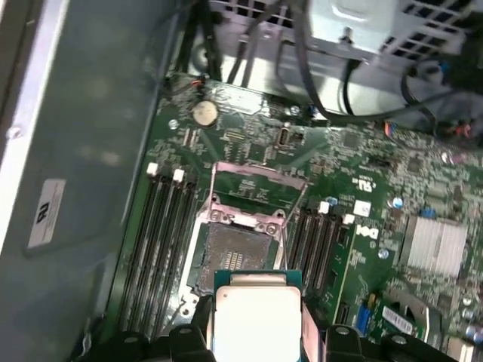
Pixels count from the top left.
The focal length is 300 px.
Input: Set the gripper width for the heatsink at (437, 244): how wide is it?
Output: 4.4 cm
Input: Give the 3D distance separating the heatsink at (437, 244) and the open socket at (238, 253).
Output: 16.1 cm
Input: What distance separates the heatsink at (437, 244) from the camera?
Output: 23.9 cm
